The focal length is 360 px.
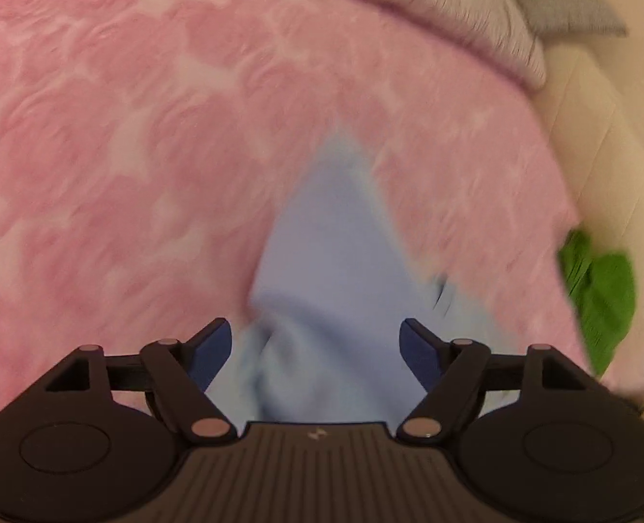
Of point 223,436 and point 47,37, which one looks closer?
point 223,436

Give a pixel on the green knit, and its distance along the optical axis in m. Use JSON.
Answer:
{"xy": [604, 286], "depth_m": 0.603}

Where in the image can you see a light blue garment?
(329, 238)

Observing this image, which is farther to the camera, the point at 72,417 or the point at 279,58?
the point at 279,58

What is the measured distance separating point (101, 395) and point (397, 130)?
448mm

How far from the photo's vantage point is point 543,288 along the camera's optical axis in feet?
1.76

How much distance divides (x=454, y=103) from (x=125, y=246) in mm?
553

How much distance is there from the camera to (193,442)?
0.199 ft

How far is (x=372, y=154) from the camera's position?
1.317ft

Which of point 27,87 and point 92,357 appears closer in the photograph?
point 92,357

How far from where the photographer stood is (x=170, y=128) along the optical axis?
281 mm

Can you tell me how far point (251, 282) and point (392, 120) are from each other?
0.964ft

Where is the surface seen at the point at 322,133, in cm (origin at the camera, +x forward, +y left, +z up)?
(37.1, -0.1, 13.5)

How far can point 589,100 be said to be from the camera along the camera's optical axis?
742 millimetres

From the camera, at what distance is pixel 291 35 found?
397mm

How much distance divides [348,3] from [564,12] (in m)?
0.74

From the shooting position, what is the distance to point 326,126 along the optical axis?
0.38 meters

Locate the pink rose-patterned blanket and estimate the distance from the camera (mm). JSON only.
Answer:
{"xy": [106, 146], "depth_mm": 245}

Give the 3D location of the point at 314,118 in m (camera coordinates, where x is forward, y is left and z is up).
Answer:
(0.371, 0.008, 0.153)

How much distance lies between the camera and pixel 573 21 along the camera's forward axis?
68.2cm
